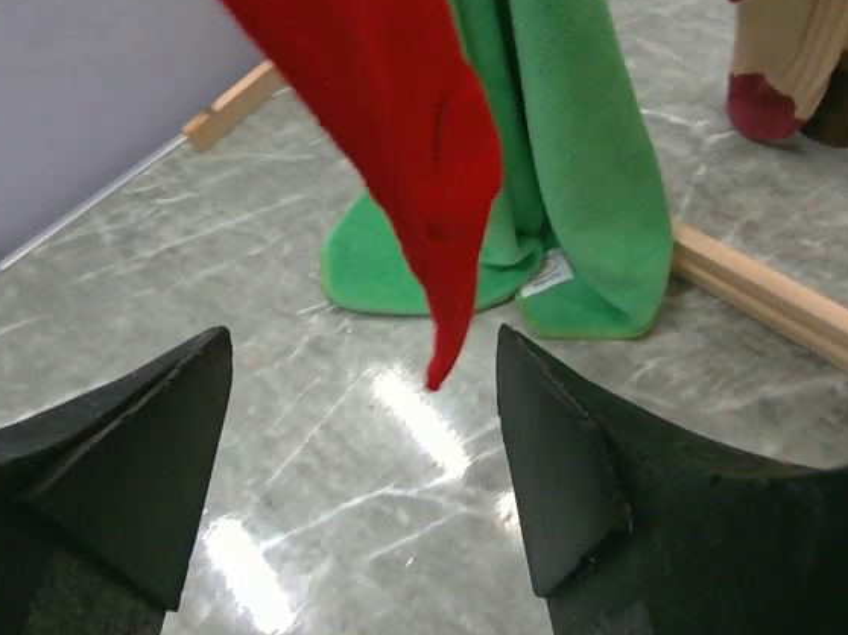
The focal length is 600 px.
[request] my fingertips and the green cloth at (584, 195): how far apart, in cm? Digits only.
[reply] 21.3
